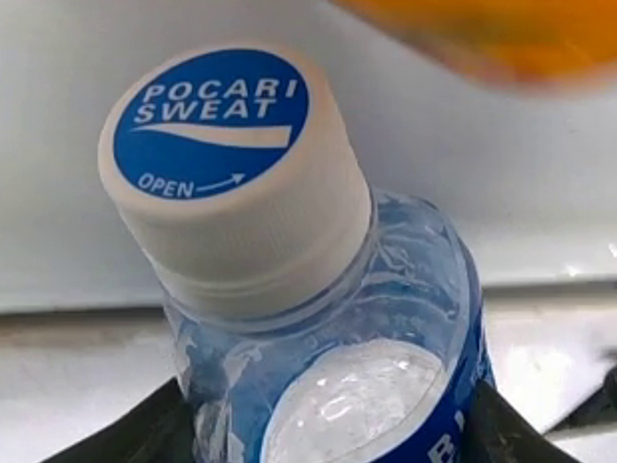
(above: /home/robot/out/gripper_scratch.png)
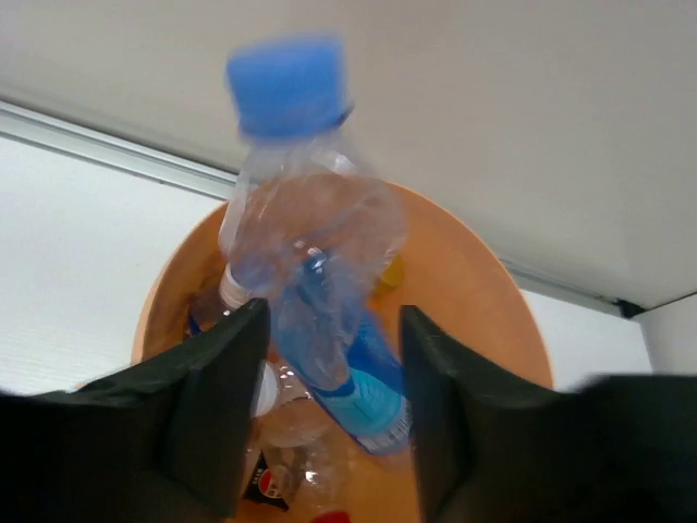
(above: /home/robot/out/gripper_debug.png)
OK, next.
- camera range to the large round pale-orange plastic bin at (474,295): 0.306m
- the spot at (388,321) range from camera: 0.374m
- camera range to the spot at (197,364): 0.089m
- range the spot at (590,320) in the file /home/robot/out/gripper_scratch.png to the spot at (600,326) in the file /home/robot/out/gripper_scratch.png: 0.008m
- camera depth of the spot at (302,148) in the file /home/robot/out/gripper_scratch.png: 0.094m
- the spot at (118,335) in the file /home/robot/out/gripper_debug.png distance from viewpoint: 0.405m
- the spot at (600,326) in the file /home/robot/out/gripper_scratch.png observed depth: 0.256m
